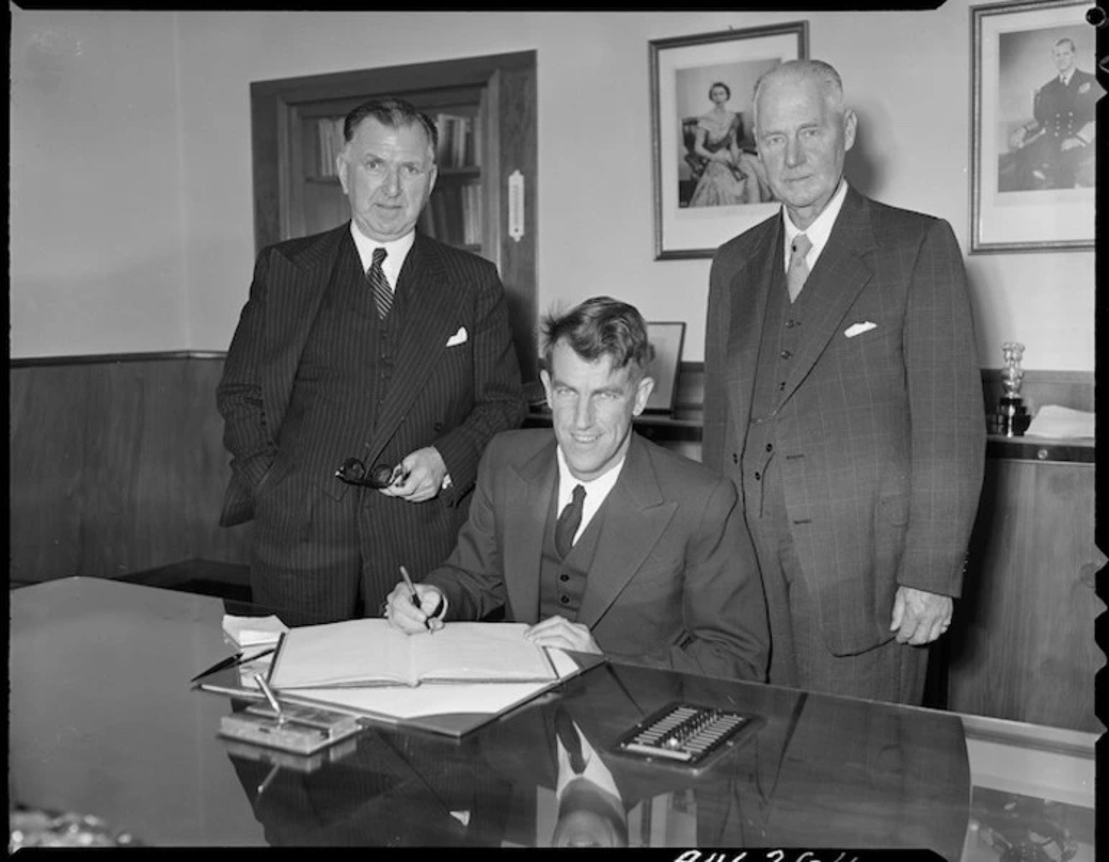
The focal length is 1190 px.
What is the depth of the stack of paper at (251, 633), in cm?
198.3
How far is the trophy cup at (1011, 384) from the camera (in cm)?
371.5
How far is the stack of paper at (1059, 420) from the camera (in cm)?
352.5
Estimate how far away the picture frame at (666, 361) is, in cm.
448.8
